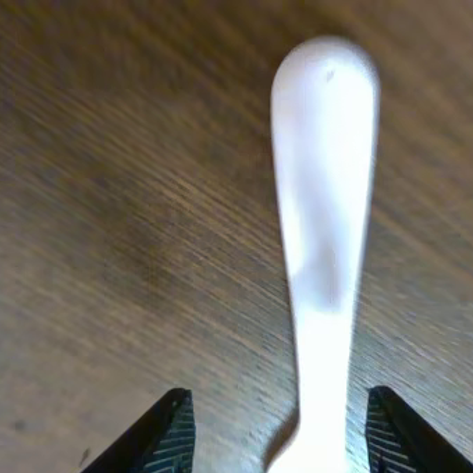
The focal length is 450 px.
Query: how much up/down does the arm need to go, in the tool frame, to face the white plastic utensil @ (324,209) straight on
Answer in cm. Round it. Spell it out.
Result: Up three centimetres
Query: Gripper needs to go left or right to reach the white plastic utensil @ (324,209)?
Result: Right
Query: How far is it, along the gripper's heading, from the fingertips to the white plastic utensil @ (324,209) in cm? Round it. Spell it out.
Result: Three centimetres
